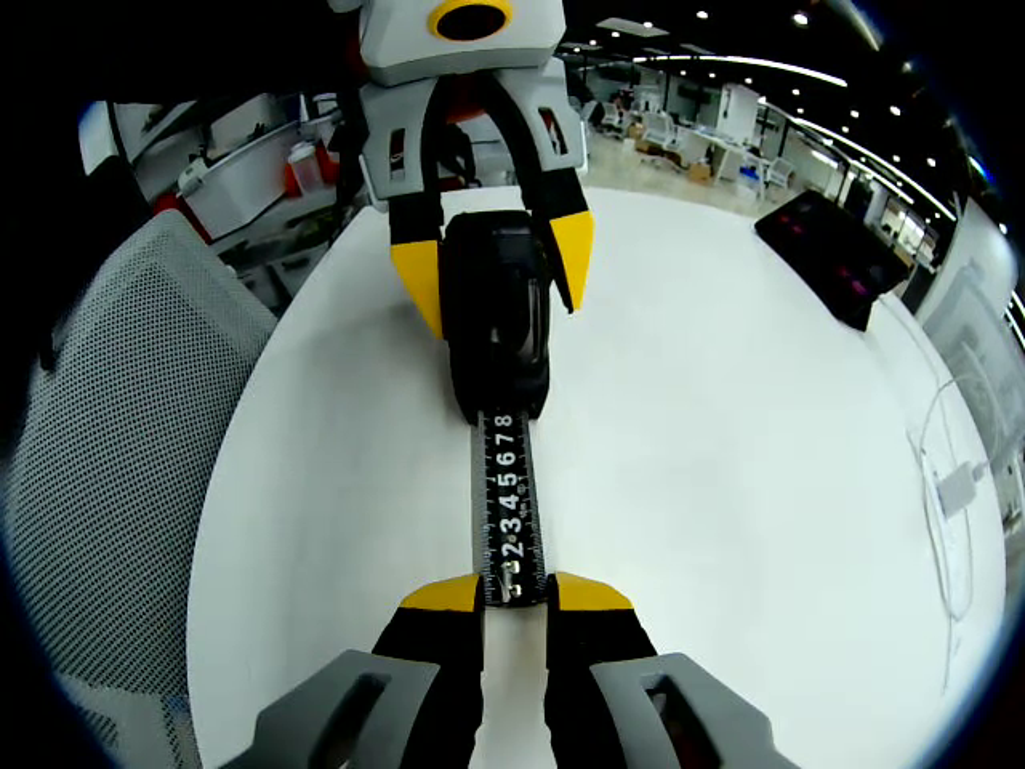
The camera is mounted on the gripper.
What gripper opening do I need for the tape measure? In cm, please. 2.3 centimetres
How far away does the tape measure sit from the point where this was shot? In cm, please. 11.5 centimetres
